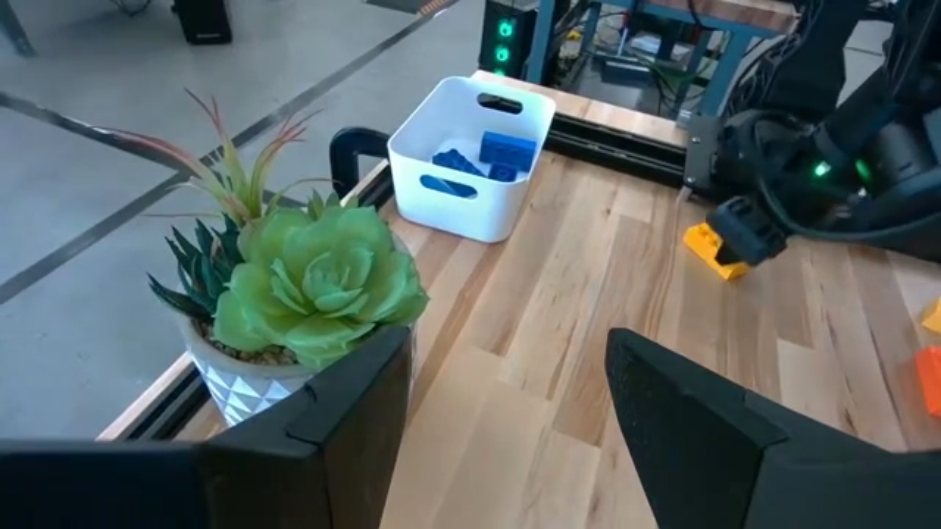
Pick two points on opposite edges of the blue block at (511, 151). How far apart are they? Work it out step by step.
True size ≈ 6.5 cm
Opposite edges: (482, 145), (535, 157)
Size in pixels = √((535 − 482)² + (157 − 145)²) = 54 px
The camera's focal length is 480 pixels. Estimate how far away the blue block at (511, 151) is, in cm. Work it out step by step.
Distance from the camera = focal length × true size / size in pixels = 480 × 6.5 / 54 = 57.8 cm
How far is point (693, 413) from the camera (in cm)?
7.3
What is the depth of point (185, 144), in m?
2.126
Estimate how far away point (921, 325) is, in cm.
46.2
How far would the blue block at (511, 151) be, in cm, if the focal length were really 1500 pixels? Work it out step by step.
Distance from the camera = focal length × true size / size in pixels = 1500 × 6.5 / 54 = 180.6 cm
